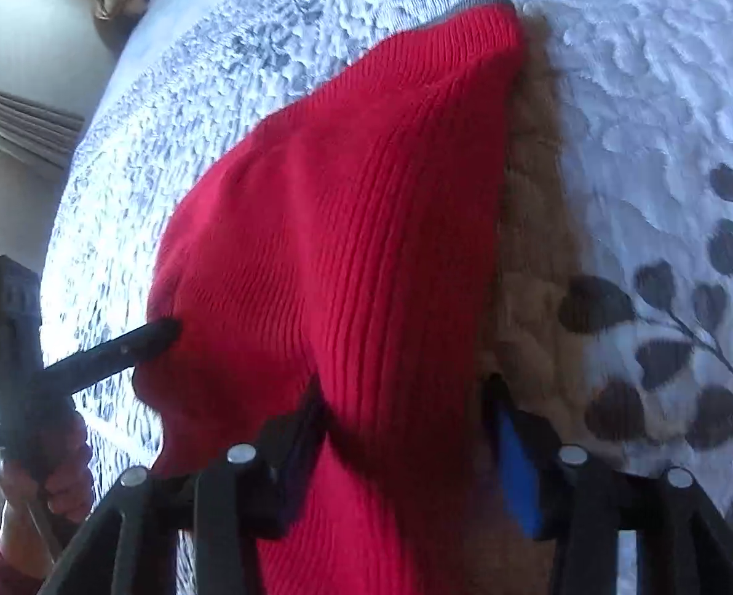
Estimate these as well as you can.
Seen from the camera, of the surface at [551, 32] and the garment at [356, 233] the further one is the surface at [551, 32].
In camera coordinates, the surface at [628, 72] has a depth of 107 mm.
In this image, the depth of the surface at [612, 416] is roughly 97 mm.
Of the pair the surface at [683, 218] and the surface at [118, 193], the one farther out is the surface at [118, 193].
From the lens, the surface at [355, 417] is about 104 mm away.
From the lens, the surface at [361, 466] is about 103 mm away.
